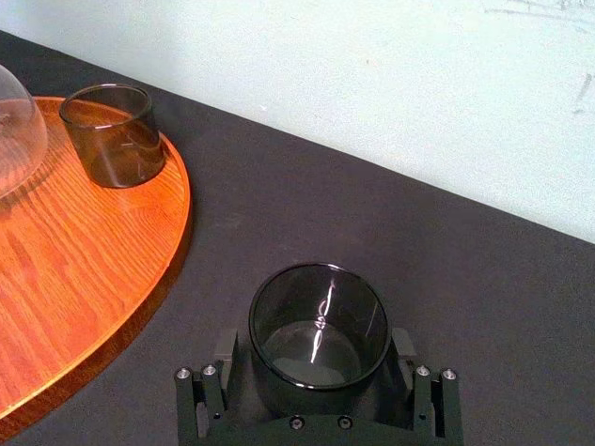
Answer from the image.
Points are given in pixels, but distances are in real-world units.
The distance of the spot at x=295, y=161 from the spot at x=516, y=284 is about 207mm.
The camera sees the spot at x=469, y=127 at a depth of 299mm.
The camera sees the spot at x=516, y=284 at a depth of 260mm.
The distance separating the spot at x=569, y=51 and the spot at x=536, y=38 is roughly 22mm.
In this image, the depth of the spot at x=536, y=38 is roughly 244mm.
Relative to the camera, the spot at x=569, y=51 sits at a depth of 239mm.
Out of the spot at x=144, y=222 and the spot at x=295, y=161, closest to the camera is the spot at x=144, y=222.
